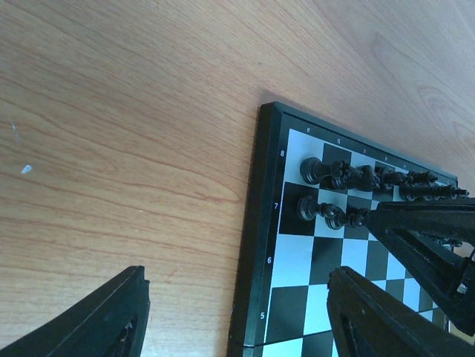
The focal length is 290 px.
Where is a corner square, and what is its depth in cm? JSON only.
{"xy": [286, 321], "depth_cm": 17.7}
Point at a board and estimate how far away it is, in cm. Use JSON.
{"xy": [289, 256], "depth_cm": 17.8}
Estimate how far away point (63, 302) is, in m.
0.125
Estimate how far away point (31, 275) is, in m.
0.119
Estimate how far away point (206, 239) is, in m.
0.165
